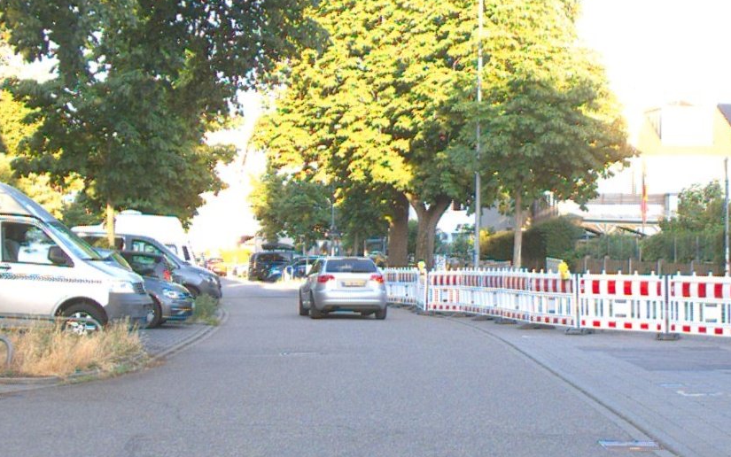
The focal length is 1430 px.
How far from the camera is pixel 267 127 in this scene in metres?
53.5

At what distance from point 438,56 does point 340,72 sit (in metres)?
4.26

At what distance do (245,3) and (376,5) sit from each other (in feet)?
102

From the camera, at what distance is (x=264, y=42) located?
68.9ft

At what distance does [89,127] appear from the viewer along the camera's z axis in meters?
30.8

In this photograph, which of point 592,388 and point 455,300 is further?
point 455,300

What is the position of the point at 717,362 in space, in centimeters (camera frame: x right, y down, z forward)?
(509, 185, 2051)

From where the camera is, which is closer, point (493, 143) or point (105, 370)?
point (105, 370)

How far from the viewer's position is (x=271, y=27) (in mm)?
20399

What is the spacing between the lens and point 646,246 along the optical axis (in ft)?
166

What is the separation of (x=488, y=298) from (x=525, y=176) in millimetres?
4634

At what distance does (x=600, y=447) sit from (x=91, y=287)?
11711mm

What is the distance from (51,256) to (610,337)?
34.6ft

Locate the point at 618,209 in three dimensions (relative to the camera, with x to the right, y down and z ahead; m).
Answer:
(11.21, -0.79, 63.13)

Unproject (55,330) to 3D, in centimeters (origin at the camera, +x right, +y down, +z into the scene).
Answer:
(-395, 125, 1832)

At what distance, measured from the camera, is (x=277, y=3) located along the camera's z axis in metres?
20.3

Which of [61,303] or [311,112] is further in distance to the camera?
[311,112]

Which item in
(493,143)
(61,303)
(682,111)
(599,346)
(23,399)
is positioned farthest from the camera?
(682,111)

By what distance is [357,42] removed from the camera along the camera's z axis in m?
52.3

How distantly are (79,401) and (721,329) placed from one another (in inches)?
516

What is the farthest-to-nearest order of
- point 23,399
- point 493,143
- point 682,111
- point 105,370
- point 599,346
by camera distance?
point 682,111 > point 493,143 > point 599,346 > point 105,370 > point 23,399

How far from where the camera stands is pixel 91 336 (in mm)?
20841

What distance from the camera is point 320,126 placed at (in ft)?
185
